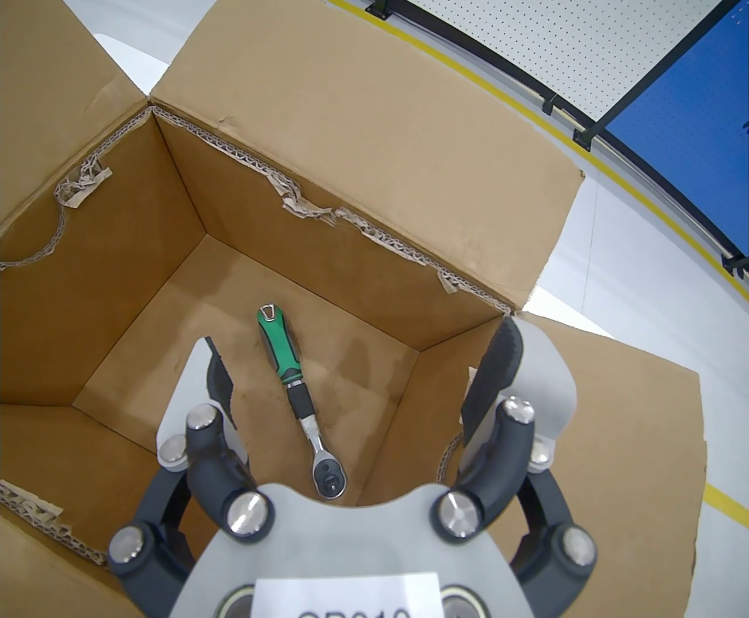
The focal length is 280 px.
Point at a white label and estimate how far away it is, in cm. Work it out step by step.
Location: (344, 597)
Endpoints: (253, 594), (440, 594)
Apparent size = 440 - 253 = 187 px
Actual size ≈ 3.2 cm
Depth = focal length × actual size / apparent size = 280 × 3.2 / 187 = 4.8 cm
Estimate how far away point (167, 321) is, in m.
0.28
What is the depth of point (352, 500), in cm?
28.3
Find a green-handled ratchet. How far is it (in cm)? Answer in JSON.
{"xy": [295, 397], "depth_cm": 27.6}
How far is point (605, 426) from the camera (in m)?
0.17
